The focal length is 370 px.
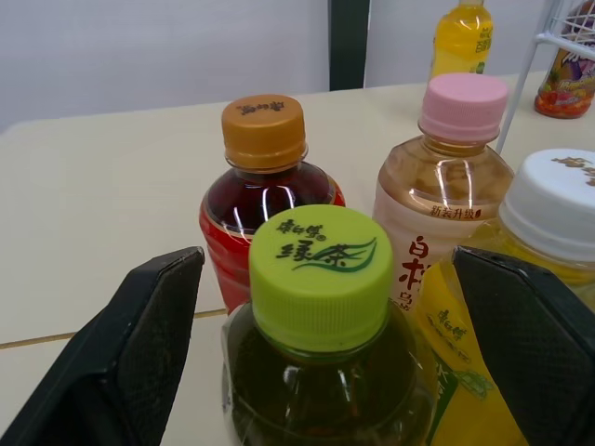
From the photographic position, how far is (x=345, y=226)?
0.270 ft

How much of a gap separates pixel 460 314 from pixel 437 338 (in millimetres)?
12

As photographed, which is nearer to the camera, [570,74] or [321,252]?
[321,252]

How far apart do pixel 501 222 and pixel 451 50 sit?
382 millimetres

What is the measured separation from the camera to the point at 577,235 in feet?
0.30

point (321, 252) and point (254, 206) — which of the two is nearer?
point (321, 252)

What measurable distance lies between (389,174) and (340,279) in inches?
4.44

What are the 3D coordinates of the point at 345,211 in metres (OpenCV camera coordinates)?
(0.011, -0.003, 0.088)

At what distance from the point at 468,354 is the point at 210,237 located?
115mm

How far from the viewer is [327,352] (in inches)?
2.96

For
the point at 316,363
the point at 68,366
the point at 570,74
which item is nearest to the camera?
the point at 68,366

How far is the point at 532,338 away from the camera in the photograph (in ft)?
0.22

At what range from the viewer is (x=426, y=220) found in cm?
16.0

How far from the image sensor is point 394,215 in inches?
6.74

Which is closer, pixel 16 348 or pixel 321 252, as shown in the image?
pixel 321 252

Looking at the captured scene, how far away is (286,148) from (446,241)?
8.1 centimetres

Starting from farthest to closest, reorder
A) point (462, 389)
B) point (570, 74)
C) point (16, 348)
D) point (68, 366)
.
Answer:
point (570, 74), point (16, 348), point (462, 389), point (68, 366)

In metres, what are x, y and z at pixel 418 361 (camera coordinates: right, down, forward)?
(0.032, 0.037, 0.096)

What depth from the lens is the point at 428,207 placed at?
6.19 inches

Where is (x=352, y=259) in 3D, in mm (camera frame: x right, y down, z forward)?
(11, 7, 73)

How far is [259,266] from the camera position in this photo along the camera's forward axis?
77 mm

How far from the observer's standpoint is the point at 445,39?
16.23 inches

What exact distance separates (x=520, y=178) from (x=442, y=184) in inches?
2.18
